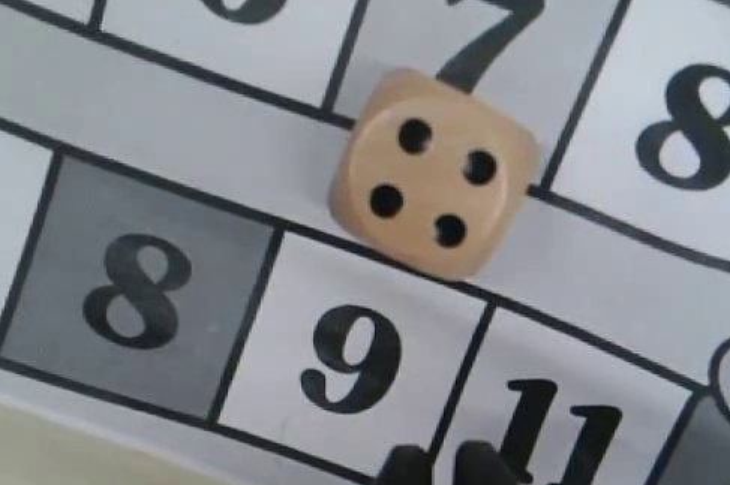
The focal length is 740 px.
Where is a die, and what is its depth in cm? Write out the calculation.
Position in the image: (435, 172)
Opposite edges: (391, 258), (472, 97)
Apparent size = sqrt((472 - 391)^2 + (258 - 97)^2) = 180 px
Real size: about 2.9 cm
Depth = focal length * real size / apparent size = 740 * 2.9 / 180 = 11.9 cm
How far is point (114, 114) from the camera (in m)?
0.146
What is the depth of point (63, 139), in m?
0.148
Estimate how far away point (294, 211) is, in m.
0.149
